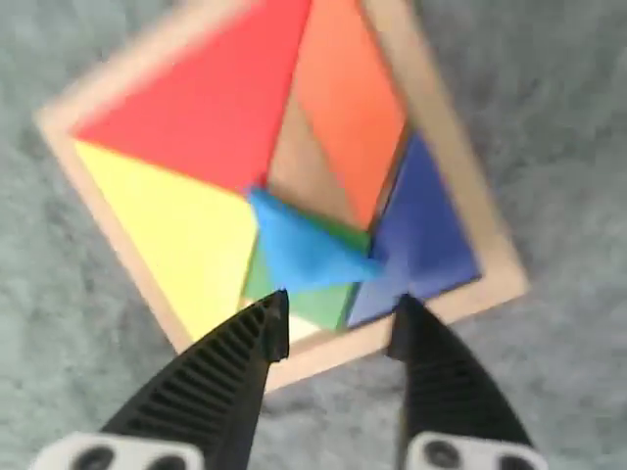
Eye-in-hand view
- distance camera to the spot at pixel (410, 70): 13.2 cm
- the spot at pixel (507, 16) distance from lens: 12.7 cm
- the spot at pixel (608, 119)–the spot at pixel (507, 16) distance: 4.2 cm
